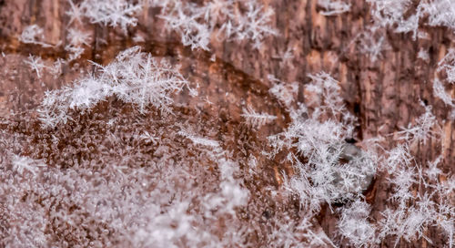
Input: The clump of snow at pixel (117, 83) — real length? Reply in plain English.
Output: My estimate is 1cm.
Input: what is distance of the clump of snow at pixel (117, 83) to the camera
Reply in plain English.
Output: Around 5cm.
